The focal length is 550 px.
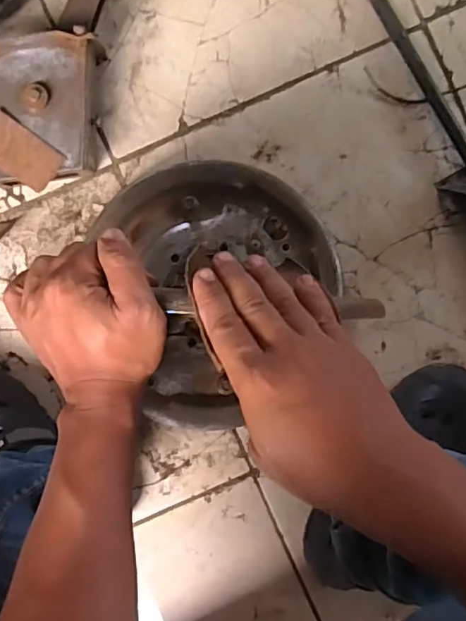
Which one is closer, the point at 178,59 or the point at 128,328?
the point at 128,328

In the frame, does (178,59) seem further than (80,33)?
Yes

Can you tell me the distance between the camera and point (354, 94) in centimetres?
67.2

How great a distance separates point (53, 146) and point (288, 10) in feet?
1.050

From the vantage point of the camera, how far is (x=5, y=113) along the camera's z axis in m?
0.595

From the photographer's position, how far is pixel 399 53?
663 mm

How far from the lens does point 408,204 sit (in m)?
0.671

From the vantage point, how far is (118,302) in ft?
1.035

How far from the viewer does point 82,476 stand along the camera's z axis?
29.8cm

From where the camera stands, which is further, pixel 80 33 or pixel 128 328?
pixel 80 33

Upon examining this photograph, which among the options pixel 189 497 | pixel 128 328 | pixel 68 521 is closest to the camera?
pixel 68 521

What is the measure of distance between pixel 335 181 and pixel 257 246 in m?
0.128

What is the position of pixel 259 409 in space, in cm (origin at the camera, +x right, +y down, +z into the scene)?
(1.3, 5.1, 27.8)

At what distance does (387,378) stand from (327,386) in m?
0.407

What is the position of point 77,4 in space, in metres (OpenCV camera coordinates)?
(-0.166, -0.321, 0.595)

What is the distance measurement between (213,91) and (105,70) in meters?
0.129

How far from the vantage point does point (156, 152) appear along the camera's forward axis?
66.4 centimetres

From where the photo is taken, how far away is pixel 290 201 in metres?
0.627

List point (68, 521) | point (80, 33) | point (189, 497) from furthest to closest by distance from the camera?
point (189, 497) > point (80, 33) > point (68, 521)

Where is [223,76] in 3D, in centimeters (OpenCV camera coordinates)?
(-1.3, -27.5, 67.0)

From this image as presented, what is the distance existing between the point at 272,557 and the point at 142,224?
420 millimetres

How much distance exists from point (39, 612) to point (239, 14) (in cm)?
64.6

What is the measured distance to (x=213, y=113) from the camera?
0.670 metres
